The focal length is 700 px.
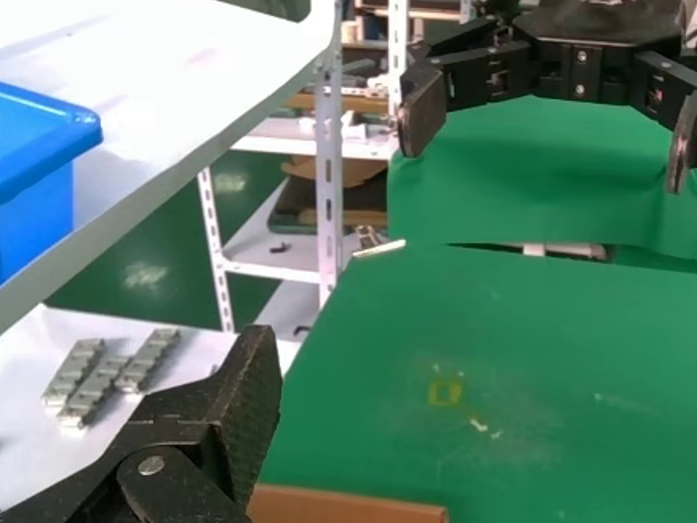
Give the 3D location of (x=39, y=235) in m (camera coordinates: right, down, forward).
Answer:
(-0.154, -0.012, 0.380)

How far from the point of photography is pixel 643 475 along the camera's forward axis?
581 millimetres

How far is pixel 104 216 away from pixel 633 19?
30.2 cm

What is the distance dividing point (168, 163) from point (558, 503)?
40.3cm

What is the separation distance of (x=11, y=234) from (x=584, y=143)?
1231mm

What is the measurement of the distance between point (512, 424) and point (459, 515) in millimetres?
123

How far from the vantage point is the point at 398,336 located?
765 mm

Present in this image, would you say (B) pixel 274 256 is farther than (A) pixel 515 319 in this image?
Yes

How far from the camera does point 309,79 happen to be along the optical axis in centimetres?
69.2

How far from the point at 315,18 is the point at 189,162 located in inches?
12.27

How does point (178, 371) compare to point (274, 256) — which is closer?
point (178, 371)

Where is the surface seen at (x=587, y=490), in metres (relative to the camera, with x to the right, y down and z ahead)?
(0.206, 0.198, 0.569)

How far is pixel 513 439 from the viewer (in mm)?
627

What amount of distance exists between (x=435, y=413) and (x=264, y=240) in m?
1.33

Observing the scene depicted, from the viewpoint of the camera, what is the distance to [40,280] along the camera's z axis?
37.9 centimetres

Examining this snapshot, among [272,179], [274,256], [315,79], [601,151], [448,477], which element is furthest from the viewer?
[272,179]

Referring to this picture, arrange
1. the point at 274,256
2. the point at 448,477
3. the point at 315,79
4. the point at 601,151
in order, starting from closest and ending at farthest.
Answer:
1. the point at 448,477
2. the point at 315,79
3. the point at 601,151
4. the point at 274,256

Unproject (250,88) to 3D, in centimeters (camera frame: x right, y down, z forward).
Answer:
(-8.0, -14.6, 61.7)

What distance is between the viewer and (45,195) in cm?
37.5

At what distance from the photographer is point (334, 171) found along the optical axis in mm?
825

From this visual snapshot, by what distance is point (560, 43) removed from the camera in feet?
1.02

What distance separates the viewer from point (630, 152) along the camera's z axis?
4.483ft
